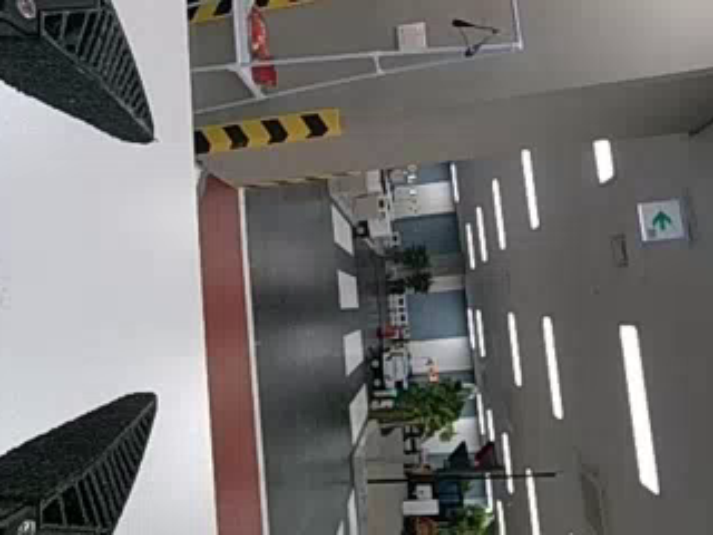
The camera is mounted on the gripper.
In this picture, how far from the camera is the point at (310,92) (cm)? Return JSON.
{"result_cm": 218.7}
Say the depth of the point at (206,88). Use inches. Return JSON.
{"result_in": 89.3}
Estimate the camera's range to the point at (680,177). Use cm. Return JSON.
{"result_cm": 290.7}
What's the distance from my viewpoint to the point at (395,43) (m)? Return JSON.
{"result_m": 2.186}
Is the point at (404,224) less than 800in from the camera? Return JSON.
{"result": true}
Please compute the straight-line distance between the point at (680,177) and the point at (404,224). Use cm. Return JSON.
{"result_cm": 750.6}
